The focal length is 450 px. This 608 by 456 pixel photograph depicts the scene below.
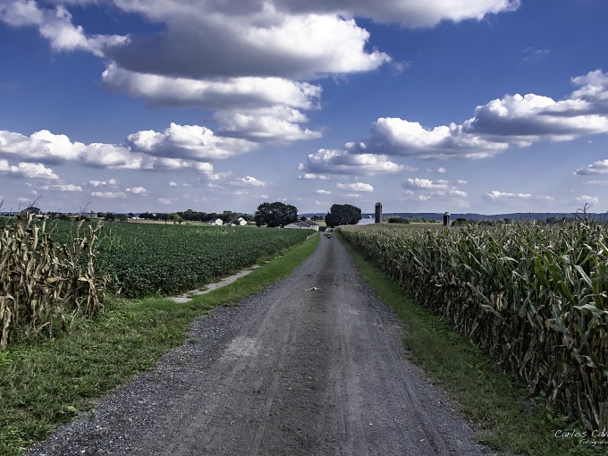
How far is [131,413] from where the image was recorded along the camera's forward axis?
235 inches

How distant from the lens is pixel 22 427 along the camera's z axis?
5.43 metres

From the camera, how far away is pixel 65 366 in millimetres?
7582

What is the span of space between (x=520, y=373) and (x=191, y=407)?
17.3 feet

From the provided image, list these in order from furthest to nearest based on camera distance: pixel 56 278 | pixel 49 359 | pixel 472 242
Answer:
pixel 472 242
pixel 56 278
pixel 49 359

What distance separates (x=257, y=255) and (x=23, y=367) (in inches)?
1081

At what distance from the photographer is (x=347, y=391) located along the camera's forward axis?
695 cm

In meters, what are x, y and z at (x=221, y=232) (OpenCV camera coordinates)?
(-11.50, 0.71, 63.26)

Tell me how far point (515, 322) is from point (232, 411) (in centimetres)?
502

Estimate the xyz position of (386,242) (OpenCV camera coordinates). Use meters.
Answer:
(4.89, 0.88, 26.70)

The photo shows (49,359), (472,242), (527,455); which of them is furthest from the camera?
(472,242)

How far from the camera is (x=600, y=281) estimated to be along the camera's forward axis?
5.73 m

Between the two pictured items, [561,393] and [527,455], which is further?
[561,393]

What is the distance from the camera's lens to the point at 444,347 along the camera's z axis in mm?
9692

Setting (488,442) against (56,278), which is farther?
(56,278)

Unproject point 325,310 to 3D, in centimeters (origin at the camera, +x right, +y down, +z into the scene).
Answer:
(66, 248, 1357)

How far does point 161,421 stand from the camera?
576 cm

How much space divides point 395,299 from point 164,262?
9.36 m

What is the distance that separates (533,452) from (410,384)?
2.42m

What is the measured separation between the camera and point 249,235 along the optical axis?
5970 centimetres

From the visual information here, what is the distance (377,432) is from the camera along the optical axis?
18.4ft

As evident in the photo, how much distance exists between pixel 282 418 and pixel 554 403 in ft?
12.4

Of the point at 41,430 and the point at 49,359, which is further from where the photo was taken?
the point at 49,359
